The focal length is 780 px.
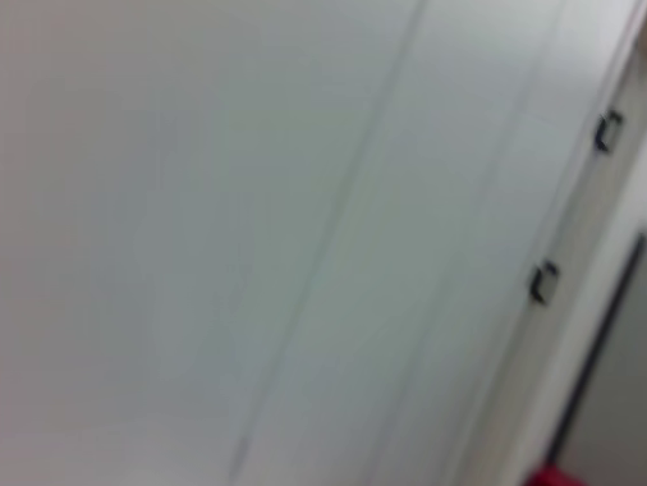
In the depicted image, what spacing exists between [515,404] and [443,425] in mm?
1234

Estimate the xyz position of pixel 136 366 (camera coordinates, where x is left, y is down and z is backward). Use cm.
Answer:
(11.9, 7.9, -49.1)

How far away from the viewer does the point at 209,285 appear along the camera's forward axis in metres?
0.527

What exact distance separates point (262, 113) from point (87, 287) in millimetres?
161

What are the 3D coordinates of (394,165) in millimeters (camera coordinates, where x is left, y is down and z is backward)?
(-65, -71, -718)

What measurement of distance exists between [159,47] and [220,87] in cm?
6.0

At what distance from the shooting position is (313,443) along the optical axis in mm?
815

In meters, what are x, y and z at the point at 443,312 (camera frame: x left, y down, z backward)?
(-0.159, 0.093, -1.041)

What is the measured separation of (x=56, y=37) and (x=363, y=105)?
30.6cm

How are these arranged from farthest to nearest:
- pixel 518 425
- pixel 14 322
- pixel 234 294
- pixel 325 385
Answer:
pixel 518 425 → pixel 325 385 → pixel 234 294 → pixel 14 322

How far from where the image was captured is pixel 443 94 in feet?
2.448

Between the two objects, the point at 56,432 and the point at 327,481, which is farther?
the point at 327,481

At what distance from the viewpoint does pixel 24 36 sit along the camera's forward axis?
335mm

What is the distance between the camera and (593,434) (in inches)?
123.83

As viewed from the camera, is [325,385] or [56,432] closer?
[56,432]

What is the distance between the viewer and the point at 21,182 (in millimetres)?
362

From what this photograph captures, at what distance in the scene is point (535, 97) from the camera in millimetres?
1012

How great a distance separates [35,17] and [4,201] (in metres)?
0.084

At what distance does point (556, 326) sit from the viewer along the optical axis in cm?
242.5

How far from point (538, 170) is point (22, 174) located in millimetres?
922

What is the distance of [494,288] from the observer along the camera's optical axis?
121.5 centimetres

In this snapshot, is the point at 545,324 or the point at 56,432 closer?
the point at 56,432

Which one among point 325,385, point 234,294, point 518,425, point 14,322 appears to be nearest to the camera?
point 14,322
